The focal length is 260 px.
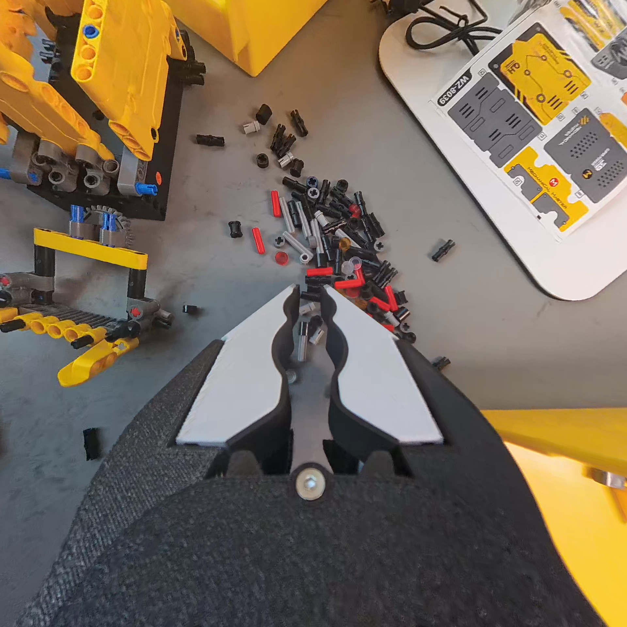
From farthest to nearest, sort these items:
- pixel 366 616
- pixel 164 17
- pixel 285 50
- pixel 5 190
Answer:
pixel 285 50 → pixel 5 190 → pixel 164 17 → pixel 366 616

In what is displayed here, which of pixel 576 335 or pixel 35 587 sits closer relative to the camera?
pixel 35 587

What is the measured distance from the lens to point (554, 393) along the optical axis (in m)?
0.170

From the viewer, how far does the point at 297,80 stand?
0.580ft

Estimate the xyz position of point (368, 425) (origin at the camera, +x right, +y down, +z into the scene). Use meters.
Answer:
(0.014, 0.028, 0.067)

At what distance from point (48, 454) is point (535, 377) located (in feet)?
0.959

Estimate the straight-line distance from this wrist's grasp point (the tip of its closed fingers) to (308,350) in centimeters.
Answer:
3.8

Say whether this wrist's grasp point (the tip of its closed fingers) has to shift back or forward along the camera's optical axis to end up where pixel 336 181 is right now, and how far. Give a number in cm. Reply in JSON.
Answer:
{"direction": "forward", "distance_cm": 2.0}

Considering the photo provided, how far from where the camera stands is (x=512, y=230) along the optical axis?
174mm

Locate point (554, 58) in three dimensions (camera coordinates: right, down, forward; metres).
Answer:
(0.161, -0.170, 0.176)

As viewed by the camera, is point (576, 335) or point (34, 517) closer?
point (34, 517)

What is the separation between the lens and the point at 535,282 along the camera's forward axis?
0.579ft

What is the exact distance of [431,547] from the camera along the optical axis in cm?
4.4

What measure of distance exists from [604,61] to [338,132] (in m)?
0.194

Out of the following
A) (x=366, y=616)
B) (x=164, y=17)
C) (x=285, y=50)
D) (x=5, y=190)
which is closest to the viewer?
(x=366, y=616)

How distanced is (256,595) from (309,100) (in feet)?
0.755

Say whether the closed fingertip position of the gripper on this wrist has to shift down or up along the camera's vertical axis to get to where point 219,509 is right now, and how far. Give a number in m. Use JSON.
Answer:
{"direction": "down", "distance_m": 0.050}

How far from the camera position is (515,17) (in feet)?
0.584

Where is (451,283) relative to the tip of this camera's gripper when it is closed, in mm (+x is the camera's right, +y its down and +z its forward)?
(90, -5, 19)

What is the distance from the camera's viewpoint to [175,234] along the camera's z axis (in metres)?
0.161

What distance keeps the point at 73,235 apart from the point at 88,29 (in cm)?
8.4

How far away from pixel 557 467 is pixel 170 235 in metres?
0.276

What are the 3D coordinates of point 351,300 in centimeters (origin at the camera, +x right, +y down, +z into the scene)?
(2.4, -0.8, 16.4)

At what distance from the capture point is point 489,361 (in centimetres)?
16.9

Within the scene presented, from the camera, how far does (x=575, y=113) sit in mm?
174

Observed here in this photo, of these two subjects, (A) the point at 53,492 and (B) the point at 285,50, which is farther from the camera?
(B) the point at 285,50

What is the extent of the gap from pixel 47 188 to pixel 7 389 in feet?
0.364
